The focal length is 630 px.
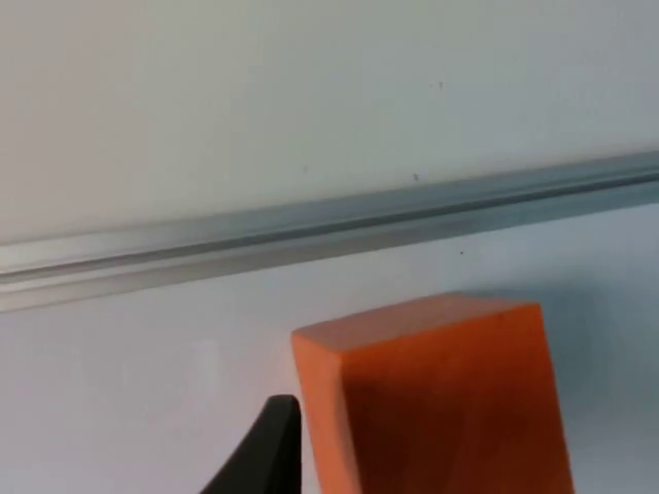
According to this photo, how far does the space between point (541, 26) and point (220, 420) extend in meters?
0.167

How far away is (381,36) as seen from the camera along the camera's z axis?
0.203m

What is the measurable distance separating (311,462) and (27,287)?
3.71 inches

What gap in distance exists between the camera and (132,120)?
18.3 cm

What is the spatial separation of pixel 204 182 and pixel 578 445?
0.495 feet

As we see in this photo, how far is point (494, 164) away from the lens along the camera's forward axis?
8.26 inches

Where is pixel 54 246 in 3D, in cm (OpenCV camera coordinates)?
(-7.5, -0.3, 17.2)

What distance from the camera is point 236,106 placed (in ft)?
0.626

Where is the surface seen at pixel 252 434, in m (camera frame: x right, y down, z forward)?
(-0.012, 0.026, 0.095)

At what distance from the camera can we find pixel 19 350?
0.171 metres

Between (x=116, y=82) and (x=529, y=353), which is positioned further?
(x=116, y=82)

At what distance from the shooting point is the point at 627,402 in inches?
8.70

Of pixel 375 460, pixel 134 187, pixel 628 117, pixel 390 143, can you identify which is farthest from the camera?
pixel 628 117

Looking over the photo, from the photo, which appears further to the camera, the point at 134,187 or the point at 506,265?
the point at 506,265

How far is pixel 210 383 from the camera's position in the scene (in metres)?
0.184

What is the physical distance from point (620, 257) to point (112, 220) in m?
0.167

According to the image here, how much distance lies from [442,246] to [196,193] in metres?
0.079

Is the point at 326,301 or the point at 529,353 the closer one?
the point at 529,353

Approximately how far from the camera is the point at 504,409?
145 millimetres

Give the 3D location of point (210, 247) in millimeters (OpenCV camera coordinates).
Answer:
(-36, -3, 184)

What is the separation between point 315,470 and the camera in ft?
0.616

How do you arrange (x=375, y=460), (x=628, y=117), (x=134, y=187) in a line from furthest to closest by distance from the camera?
(x=628, y=117) > (x=134, y=187) > (x=375, y=460)

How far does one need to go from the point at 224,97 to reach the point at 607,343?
0.495 feet
